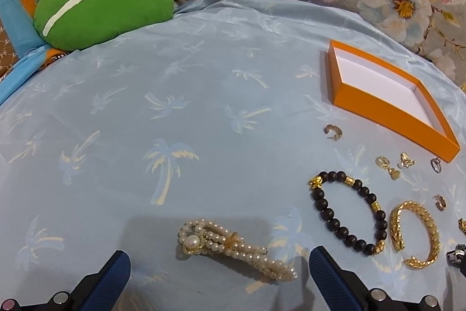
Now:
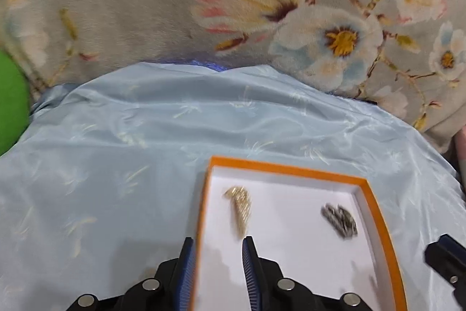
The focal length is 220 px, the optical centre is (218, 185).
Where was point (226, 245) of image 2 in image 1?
[343, 74]
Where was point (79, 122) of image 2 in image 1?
[231, 15]
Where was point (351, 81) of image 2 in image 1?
[412, 39]
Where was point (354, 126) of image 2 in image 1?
[413, 61]
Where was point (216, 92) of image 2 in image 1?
[326, 18]
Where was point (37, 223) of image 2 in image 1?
[212, 46]
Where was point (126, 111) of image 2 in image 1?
[266, 17]
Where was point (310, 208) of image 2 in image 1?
[387, 82]
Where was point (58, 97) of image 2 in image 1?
[200, 6]
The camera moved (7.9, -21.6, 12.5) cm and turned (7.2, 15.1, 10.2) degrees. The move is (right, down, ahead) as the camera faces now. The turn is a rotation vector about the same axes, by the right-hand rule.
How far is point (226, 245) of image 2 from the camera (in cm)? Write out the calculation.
Match in image 1: (343, 74)
Lens distortion: too large to triangulate
Estimated depth ≈ 20.3 cm
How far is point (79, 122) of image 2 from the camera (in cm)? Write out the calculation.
Match in image 1: (231, 15)
Lens distortion: too large to triangulate
Estimated depth ≈ 28.2 cm
